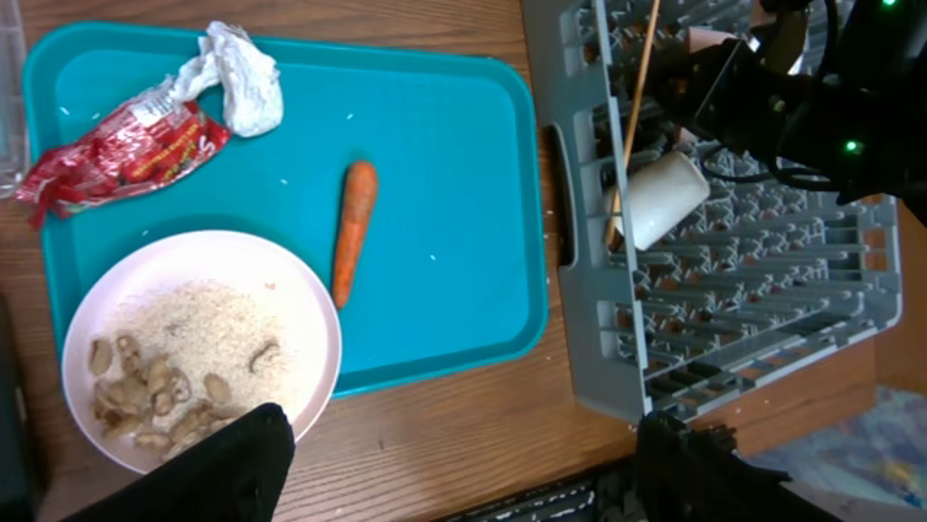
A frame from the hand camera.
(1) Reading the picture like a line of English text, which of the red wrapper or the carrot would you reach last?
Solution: The carrot
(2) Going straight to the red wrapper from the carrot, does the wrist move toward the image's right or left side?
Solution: Left
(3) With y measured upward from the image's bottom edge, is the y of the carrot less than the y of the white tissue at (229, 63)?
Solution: Yes
